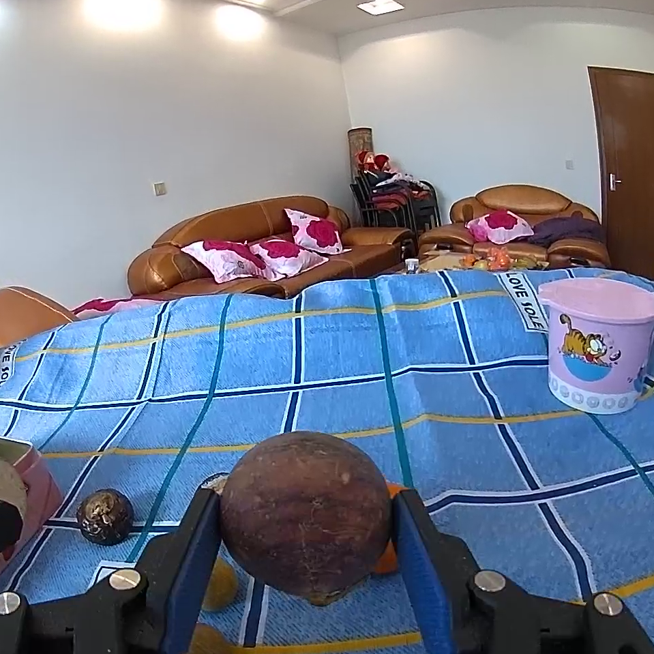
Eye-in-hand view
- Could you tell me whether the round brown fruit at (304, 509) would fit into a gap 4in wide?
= yes
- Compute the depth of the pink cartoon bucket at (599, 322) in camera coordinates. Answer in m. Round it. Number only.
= 0.23
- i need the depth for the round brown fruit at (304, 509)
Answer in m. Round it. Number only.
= 0.10
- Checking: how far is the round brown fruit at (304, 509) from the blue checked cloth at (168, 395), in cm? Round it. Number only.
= 30
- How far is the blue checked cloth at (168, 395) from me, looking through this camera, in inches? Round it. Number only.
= 15
